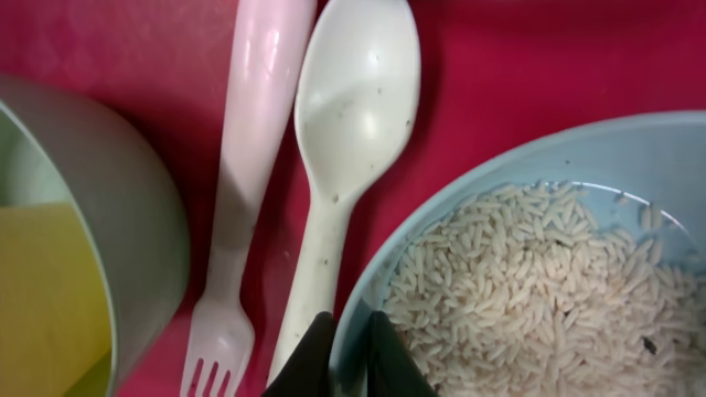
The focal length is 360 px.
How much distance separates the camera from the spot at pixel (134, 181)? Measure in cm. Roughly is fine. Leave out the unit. 10
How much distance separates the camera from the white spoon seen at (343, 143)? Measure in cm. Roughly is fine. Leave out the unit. 10
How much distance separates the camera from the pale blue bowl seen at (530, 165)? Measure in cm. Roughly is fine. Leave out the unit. 9
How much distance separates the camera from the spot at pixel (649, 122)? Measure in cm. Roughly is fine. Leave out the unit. 8
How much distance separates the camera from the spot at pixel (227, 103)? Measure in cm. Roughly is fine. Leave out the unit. 11
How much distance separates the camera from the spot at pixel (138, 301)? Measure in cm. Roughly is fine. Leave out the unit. 9
